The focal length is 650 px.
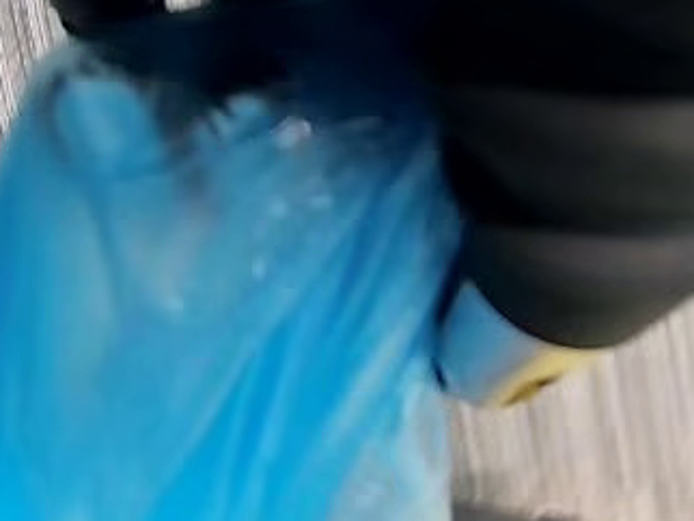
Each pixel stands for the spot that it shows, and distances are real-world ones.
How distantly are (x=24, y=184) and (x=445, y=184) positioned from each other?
0.052 meters

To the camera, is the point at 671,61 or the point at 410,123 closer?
the point at 671,61

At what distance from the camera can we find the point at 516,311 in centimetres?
6.1

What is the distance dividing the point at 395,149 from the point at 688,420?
948 mm

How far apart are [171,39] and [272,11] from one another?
13 millimetres

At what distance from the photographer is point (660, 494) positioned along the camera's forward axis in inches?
32.78

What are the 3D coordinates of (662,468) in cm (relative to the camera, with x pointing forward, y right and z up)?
(84.1, 42.1, -27.7)

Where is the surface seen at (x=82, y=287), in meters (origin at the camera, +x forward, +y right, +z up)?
(0.067, -0.027, -0.003)

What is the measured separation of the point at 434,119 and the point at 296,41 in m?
0.021

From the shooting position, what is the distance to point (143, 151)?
8.1cm

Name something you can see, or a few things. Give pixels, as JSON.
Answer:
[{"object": "bag", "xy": [130, 472]}]

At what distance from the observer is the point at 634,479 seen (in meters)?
0.817

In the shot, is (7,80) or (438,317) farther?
(7,80)

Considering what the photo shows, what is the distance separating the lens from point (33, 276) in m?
0.068

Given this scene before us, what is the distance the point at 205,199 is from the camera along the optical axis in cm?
8.0

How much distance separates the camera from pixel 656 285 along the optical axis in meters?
0.067

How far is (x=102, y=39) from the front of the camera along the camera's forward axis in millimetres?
84

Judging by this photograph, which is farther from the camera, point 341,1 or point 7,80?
point 7,80
